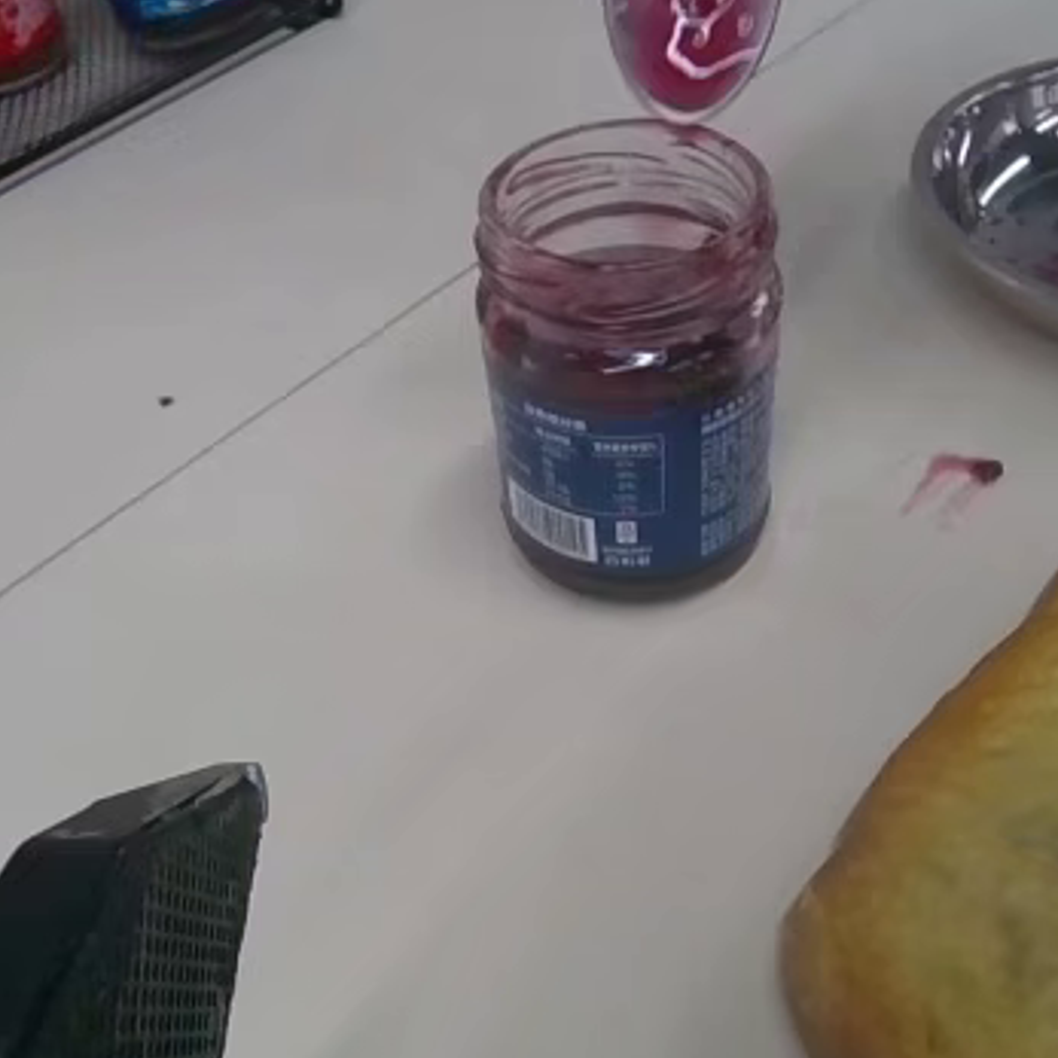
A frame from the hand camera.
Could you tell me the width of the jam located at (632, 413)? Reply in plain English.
Something like 5.4 cm.
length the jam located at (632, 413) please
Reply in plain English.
Somewhere around 8.9 cm.
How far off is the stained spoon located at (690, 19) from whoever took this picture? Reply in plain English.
About 20.9 cm from the camera.
